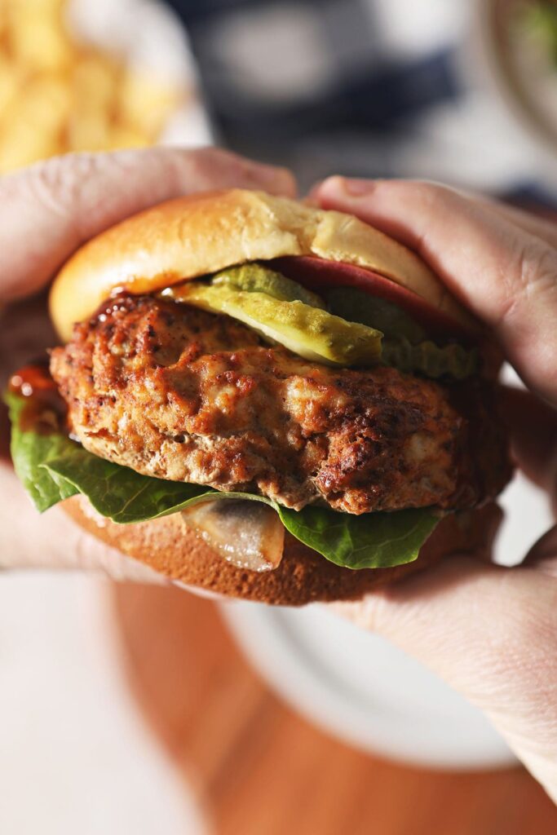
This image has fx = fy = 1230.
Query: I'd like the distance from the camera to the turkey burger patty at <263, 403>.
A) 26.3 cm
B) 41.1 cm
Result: A) 26.3 cm
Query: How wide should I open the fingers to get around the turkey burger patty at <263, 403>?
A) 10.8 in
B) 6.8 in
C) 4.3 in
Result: C) 4.3 in
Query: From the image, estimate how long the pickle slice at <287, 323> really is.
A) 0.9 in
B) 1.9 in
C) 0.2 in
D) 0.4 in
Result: B) 1.9 in
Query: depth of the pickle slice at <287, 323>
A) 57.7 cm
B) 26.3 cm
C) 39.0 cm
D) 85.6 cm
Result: B) 26.3 cm
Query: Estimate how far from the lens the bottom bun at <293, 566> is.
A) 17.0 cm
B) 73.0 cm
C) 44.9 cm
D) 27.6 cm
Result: D) 27.6 cm
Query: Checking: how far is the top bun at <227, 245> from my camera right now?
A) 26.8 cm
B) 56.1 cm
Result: A) 26.8 cm
